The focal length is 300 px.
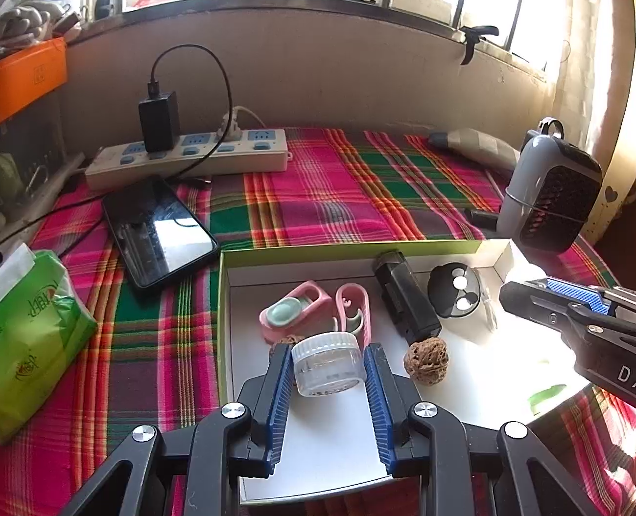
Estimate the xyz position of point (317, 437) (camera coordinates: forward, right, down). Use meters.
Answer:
(0.143, -0.001, 0.097)

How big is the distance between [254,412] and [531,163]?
295mm

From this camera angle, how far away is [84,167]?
351 mm

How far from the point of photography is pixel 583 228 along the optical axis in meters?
0.374

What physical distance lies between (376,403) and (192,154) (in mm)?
318

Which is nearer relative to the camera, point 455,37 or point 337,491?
point 337,491

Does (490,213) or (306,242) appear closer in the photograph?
(306,242)

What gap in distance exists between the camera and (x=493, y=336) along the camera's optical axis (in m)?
0.201

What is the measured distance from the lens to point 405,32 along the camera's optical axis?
0.379 meters

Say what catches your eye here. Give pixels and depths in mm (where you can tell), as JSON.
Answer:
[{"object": "black case", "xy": [404, 296], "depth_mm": 189}, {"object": "small clear jar", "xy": [327, 364]}, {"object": "power strip", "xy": [191, 159], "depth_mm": 303}, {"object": "white box lid tray", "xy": [328, 452], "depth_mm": 137}, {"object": "green tissue pack", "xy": [20, 340]}, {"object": "phone", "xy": [157, 232], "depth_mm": 233}]

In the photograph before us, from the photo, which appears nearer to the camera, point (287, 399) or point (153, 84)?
point (287, 399)

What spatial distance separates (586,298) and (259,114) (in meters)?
0.476

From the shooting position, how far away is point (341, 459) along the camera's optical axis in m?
0.135

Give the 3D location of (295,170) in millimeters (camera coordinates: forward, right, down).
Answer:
(346, -27, -104)

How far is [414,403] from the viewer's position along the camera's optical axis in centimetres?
7.8

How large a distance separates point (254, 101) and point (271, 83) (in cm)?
4.0

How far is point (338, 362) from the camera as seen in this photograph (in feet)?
0.340

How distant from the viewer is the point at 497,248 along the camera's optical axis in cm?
23.5
